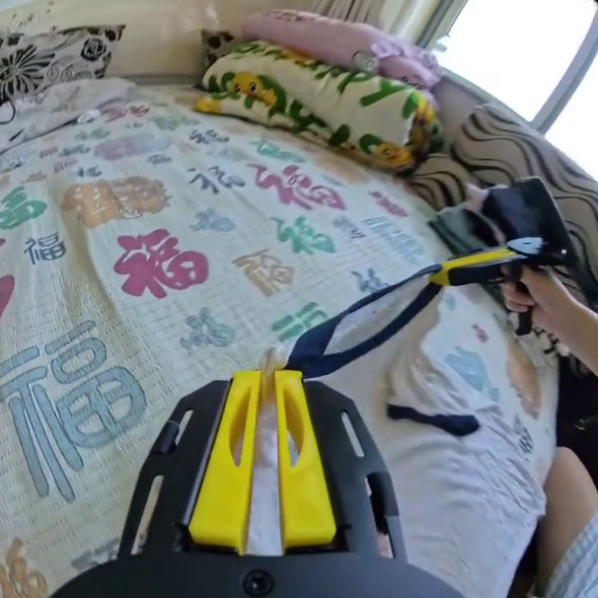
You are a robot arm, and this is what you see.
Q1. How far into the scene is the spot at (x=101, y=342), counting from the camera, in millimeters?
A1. Around 264 mm.

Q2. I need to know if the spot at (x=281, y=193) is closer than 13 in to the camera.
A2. No.

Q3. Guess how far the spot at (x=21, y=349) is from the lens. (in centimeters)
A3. Around 21.6 cm.

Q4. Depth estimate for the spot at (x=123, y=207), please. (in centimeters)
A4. Around 42.7 cm.

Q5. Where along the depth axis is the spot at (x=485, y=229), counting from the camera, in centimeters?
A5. Around 81.1 cm.

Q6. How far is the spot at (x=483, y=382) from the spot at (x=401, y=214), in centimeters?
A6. Around 56.5 cm.

